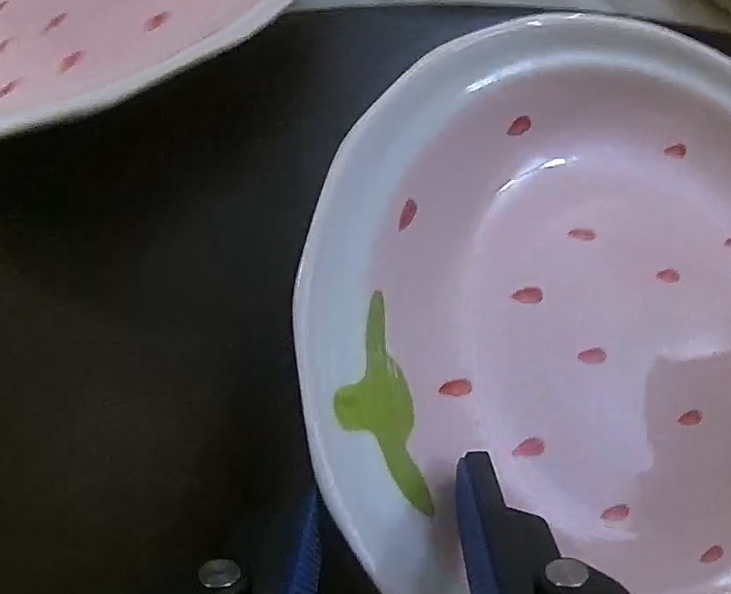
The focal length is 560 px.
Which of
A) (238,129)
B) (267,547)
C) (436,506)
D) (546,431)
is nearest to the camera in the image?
(267,547)

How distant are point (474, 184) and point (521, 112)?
0.026 metres

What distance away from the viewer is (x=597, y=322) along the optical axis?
0.474 ft

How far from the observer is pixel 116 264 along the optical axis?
143mm

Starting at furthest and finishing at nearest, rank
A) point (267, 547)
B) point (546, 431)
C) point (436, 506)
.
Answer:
point (546, 431), point (436, 506), point (267, 547)

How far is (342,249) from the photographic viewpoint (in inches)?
4.74

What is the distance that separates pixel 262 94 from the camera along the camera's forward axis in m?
0.161

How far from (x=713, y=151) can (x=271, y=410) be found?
0.157 meters

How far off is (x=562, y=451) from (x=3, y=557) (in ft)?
0.524

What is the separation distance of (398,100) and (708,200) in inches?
4.27

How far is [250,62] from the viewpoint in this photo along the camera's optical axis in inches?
6.41

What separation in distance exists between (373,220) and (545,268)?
5.2 cm

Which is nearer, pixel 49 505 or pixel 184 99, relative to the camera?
pixel 49 505

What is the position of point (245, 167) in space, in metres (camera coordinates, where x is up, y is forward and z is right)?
(0.037, 0.155, -0.035)

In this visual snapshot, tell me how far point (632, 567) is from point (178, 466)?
0.407 feet

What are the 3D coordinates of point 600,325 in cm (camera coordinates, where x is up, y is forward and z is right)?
(-0.7, 14.4, 6.5)

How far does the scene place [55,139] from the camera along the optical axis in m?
0.149

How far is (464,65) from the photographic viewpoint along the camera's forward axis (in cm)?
13.3

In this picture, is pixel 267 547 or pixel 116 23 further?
pixel 116 23

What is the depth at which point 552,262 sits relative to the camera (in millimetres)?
148

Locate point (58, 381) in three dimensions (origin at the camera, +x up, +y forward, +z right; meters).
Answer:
(-0.022, 0.135, -0.084)

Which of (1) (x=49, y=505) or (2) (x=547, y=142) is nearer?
(1) (x=49, y=505)

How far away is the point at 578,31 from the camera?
5.48 inches
